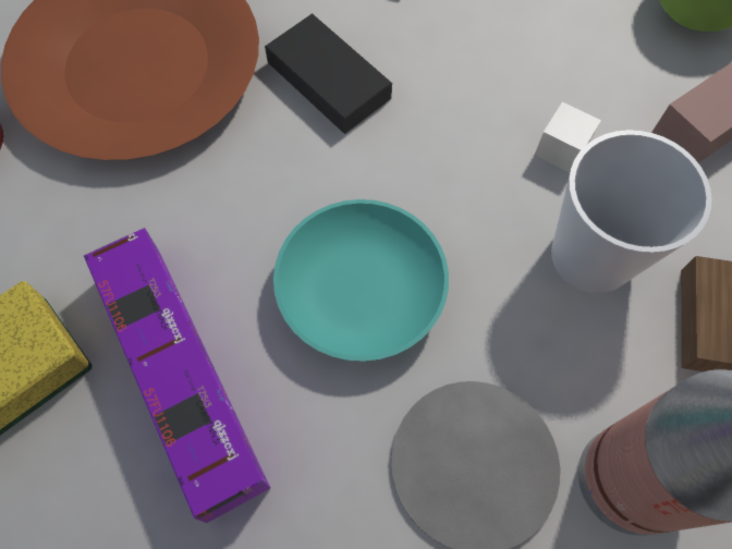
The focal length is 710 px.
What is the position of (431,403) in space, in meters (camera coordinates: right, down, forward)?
(0.041, 0.080, 0.441)

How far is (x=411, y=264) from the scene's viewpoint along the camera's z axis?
476mm

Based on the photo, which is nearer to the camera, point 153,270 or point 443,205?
point 153,270

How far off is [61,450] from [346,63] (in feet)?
1.082

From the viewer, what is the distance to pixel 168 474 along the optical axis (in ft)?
1.399

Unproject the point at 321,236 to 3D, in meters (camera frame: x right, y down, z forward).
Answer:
(-0.030, -0.025, 0.479)

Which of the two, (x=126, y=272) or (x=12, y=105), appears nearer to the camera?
(x=126, y=272)

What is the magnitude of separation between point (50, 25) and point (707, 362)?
1.742ft

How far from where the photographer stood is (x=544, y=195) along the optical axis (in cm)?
50.4

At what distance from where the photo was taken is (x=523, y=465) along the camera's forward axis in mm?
426

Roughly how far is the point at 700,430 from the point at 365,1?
1.393 ft

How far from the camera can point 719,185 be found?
1.667 feet

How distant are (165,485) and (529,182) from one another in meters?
0.318

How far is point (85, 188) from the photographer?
505 mm

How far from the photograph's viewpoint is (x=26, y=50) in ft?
1.759

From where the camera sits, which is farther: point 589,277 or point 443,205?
point 443,205

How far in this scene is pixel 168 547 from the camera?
41.0 centimetres

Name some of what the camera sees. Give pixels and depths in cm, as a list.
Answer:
- block (712, 315): 44.5 cm
- box (175, 377): 41.3 cm
- bowl (361, 280): 47.3 cm
- plate (127, 72): 54.1 cm
